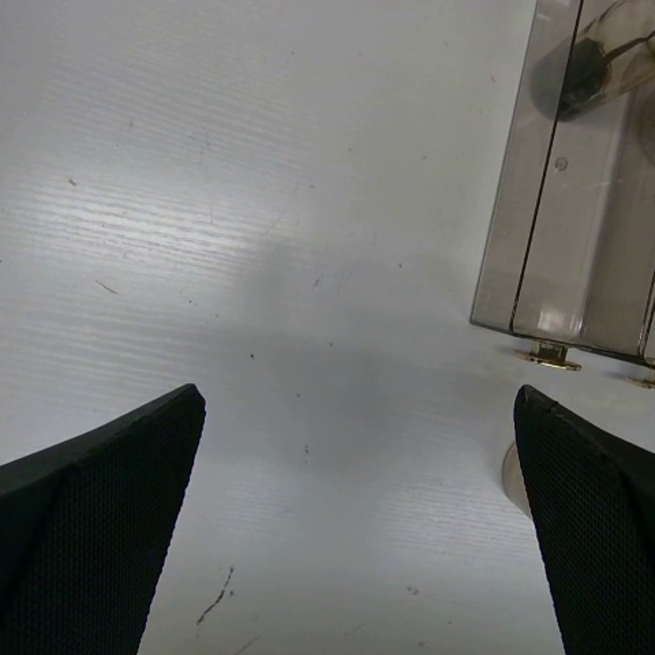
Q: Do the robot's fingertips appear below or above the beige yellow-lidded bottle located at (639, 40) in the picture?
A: Below
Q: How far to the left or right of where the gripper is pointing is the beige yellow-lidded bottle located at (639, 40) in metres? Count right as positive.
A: 0.127
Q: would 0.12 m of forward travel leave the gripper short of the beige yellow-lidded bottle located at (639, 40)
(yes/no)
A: Yes
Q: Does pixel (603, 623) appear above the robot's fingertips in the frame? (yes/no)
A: No
